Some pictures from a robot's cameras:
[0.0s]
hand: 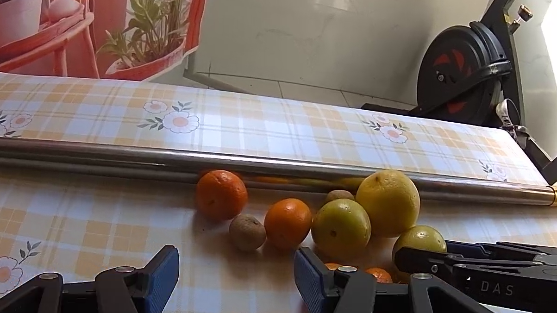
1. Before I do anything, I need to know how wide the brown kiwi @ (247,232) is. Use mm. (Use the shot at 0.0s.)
27 millimeters
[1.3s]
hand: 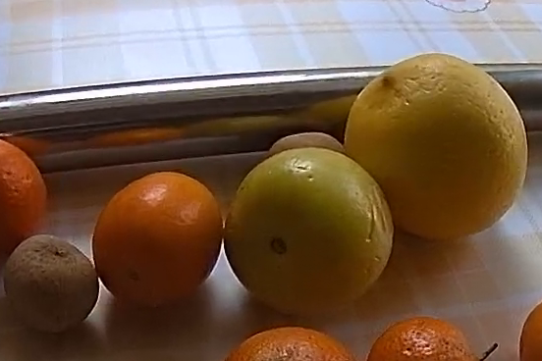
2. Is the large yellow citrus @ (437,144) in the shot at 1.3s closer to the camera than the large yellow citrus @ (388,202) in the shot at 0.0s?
Yes
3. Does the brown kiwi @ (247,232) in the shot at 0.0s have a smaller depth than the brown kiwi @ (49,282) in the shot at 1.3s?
No
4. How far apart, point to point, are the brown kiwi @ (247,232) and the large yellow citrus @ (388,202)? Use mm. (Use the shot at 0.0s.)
111 millimeters
